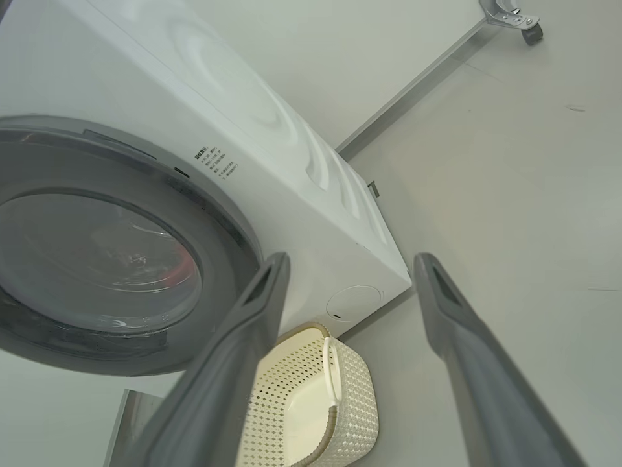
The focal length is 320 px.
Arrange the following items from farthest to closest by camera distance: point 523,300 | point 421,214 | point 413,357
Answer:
point 421,214, point 413,357, point 523,300

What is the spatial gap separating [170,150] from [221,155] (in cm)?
5.5

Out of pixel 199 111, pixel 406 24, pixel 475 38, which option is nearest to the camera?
pixel 199 111

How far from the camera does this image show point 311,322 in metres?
0.55

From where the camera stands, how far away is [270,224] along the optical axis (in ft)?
1.47

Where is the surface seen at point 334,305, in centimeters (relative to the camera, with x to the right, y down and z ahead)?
(4.1, 12.9, 57.3)

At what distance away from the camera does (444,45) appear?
847 mm

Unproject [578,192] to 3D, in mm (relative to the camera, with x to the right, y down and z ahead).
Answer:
(432, -67, 475)

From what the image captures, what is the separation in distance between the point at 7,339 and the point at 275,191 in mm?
465

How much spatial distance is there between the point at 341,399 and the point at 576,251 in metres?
0.40

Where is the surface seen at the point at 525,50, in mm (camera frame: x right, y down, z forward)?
(533, -456, 738)

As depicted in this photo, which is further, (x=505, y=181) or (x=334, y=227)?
(x=505, y=181)

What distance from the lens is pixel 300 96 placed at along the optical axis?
2.927 feet

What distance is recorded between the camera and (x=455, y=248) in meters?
0.59

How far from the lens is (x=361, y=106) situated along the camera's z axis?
3.065ft

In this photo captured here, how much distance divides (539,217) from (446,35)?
0.61m

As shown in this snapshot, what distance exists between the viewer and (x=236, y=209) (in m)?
0.41

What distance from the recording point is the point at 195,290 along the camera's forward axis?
0.53 m

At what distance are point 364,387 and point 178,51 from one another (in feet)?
1.75

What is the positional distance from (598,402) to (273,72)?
2.984ft

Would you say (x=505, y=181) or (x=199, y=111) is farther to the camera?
(x=505, y=181)

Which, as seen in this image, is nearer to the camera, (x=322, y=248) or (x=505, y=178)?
(x=322, y=248)

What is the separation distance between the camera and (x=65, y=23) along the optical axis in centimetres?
28.5
